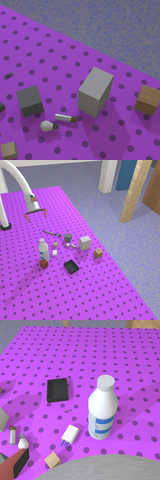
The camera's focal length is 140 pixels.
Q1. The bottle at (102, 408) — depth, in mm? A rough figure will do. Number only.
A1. 258

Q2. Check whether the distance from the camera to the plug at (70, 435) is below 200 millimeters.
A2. no

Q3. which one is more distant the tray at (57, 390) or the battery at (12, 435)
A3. tray

